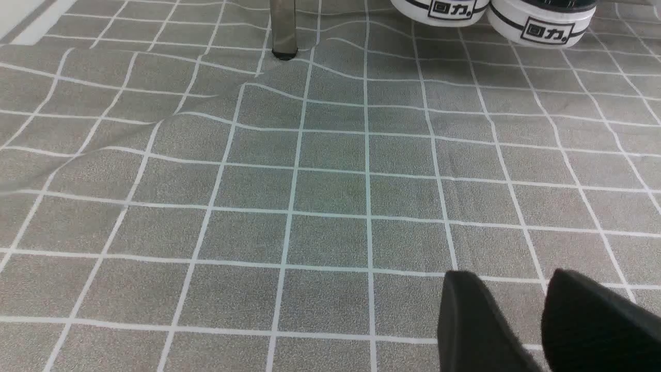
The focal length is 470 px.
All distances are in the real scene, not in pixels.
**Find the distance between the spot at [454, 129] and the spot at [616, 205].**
Approx. 4.6 inches.

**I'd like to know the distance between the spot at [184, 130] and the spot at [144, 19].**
Approx. 7.0 inches.

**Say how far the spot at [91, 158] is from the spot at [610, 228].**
Approx. 13.0 inches.

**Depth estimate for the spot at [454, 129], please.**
Approx. 13.7 inches.

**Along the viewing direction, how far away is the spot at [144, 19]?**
Approx. 17.2 inches.

